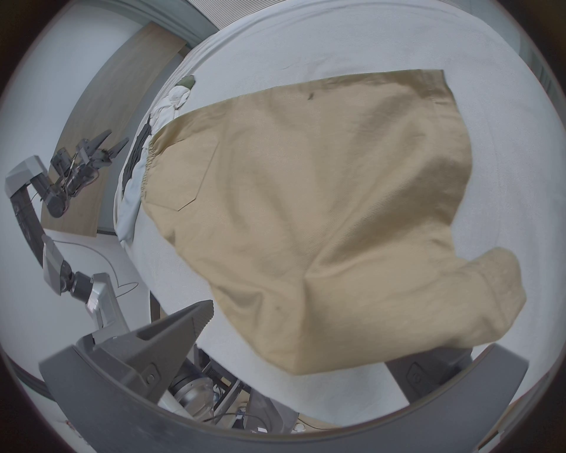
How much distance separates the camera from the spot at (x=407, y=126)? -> 9.1 cm
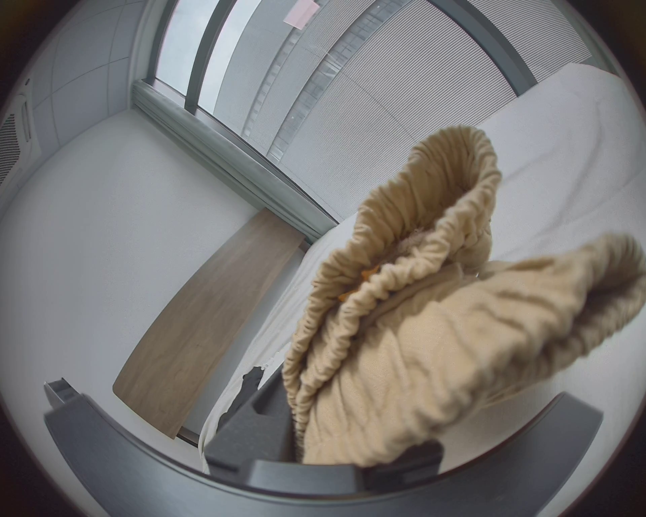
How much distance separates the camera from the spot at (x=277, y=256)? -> 114.4 cm
